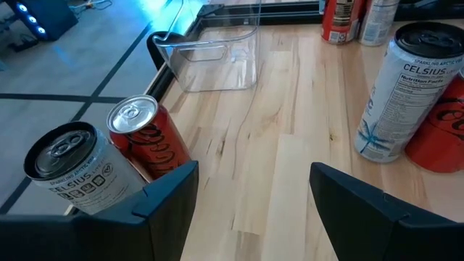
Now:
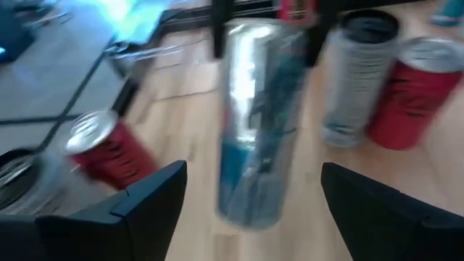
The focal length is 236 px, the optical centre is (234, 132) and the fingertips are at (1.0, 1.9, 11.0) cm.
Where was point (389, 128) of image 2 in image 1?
[433, 149]
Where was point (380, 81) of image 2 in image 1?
[434, 99]
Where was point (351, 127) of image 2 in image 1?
[391, 142]
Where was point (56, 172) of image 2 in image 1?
[102, 149]
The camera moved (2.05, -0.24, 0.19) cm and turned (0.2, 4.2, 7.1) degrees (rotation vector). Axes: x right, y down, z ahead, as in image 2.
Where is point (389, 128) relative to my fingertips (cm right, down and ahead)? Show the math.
Match in image 1: (433, 149)
Lens distortion: small
Without the rotation = (433, 149) rotated by (-0.2, -4.2, -7.1) degrees = (406, 127)
Shift in x = 406 - 389 = 17 px
Pixels from centre = 406 - 234 = 172 px
Depth = (focal length × move right - pixels from centre × move ahead) / shift = (236 × 2.05 - 172 × 0.19) / 17 = (483.8 - 32.68) / 17 = 451.12 / 17 = 26.5 cm
Right of the camera ≈ 17.7 cm
Down from the camera ≈ -0.5 cm
Offset = (right, down, depth) - fingertips = (17.7, -0.5, 26.5) - (1.0, 1.9, 11.0) = (16.7, -2.4, 15.5) cm
Would the fingertips close on that exact spot? no
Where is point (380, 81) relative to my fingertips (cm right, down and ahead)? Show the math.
Match in image 1: (434, 99)
Lens distortion: small
Without the rotation = (434, 99) rotated by (-0.2, -4.2, -7.1) degrees = (401, 80)
Shift in x = 401 - 380 = 21 px
Pixels from centre = 401 - 234 = 167 px
Depth = (focal length × move right - pixels from centre × move ahead) / shift = (236 × 2.05 - 167 × 0.19) / 21 = (483.8 - 31.73) / 21 = 452.07 / 21 = 21.5 cm
Right of the camera ≈ 13.5 cm
Down from the camera ≈ -4.7 cm
Offset = (right, down, depth) - fingertips = (13.5, -4.7, 21.5) - (1.0, 1.9, 11.0) = (12.5, -6.6, 10.5) cm
Would the fingertips close on that exact spot? no
